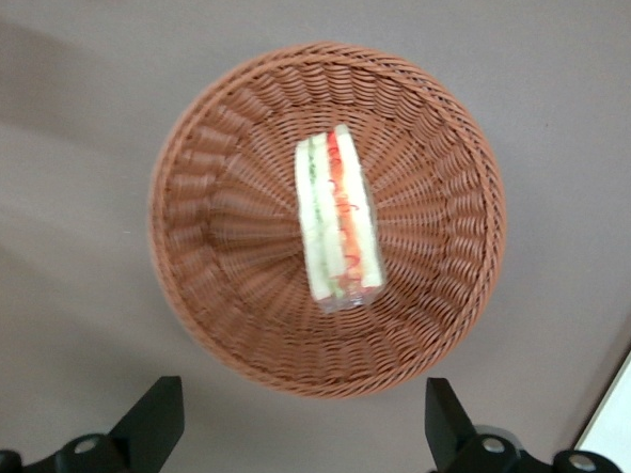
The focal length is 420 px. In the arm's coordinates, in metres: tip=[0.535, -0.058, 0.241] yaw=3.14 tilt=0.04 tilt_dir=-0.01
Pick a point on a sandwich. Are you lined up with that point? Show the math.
Sandwich: at (337, 218)
Where the gripper would land: (325, 304)
Error right in the picture ≈ 0.008 m
Error up in the picture ≈ 0.054 m
Picture right, in the arm's axes = (cos(yaw), sin(yaw)) = (cos(3.14), sin(3.14)) = (-1.000, 0.002)
Picture up, in the arm's axes = (-sin(yaw), cos(yaw)) = (-0.002, -1.000)
Move = error right · picture right + error up · picture up = 0.008 · (-1.000, 0.002) + 0.054 · (-0.002, -1.000) = (-0.008, -0.054) m
Goal = tip + move = (0.535, -0.058) + (-0.008, -0.054) = (0.527, -0.112) m
Length of the move = √((-0.008)² + (-0.054)²) = 0.055 m
Lined up (within 0.02 m)? 0.055 ≥ 0.02, so no
